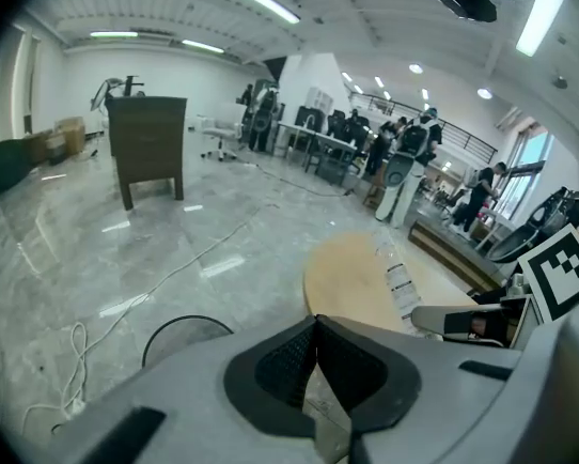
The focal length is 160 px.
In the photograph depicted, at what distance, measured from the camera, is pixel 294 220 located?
137.8 cm

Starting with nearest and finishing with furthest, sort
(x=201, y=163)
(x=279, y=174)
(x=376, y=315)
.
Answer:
1. (x=376, y=315)
2. (x=201, y=163)
3. (x=279, y=174)

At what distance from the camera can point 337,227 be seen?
149.9cm

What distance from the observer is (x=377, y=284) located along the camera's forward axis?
0.323m

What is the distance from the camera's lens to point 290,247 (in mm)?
1075

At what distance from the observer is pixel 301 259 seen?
100.9 cm

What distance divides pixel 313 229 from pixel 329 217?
372 mm

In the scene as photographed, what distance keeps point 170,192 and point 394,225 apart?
8.403 ft

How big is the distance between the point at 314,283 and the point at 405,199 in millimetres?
2092

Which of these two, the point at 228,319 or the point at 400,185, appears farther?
the point at 400,185

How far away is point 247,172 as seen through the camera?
212.3cm

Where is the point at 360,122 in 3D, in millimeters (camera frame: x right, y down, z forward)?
(1364, -2239, 2734)

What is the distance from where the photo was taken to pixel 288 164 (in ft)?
10.755

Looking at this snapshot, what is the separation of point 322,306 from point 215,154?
9.647ft

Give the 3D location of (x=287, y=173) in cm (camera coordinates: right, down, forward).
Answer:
(-3.8, -95.7, 260.4)

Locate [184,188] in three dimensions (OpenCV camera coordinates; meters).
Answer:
(-0.963, -0.393, 1.362)

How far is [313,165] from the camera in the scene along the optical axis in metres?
3.079

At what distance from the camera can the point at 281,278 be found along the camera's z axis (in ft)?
2.776

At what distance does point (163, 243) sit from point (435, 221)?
352.0cm

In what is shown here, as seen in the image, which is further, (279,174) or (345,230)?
(279,174)

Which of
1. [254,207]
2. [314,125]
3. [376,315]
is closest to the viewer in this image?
[376,315]

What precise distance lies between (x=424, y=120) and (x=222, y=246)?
2369 mm
